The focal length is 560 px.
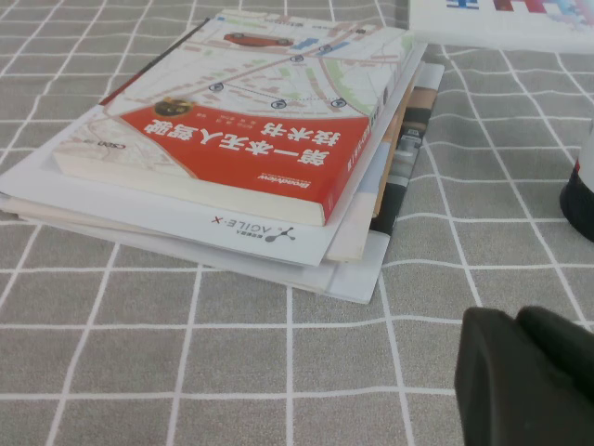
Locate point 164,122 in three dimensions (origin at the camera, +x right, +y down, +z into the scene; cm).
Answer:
(-8.1, -7.0, 36.1)

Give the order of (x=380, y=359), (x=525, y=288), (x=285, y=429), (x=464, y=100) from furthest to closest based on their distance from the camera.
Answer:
(x=464, y=100), (x=525, y=288), (x=380, y=359), (x=285, y=429)

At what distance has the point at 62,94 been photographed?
45.6 centimetres

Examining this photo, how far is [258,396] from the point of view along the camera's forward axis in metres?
0.25

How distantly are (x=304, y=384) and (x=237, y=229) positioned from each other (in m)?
0.10

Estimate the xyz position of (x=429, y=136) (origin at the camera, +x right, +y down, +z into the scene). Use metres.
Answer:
(0.099, -0.068, 0.404)

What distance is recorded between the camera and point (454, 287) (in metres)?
0.29

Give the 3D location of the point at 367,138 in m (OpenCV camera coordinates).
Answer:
(0.049, -0.059, 0.362)

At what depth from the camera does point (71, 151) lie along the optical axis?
335 mm

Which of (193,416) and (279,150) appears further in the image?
(279,150)

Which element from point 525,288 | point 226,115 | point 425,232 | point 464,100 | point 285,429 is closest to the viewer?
point 285,429

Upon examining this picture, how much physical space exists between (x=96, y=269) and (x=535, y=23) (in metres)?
0.46

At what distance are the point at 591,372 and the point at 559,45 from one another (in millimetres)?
507

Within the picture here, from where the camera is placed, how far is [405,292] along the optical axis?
0.29 meters

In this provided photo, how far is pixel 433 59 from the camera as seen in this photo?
0.50 m

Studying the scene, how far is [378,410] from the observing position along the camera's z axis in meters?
0.24

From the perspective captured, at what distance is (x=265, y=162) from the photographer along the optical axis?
32.6cm

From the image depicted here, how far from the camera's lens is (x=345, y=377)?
0.25 metres

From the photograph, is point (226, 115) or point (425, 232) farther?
point (226, 115)

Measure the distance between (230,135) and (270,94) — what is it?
0.188ft

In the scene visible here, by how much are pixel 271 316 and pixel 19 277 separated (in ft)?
0.45

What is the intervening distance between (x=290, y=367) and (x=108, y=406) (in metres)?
0.08

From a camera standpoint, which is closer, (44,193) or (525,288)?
(525,288)
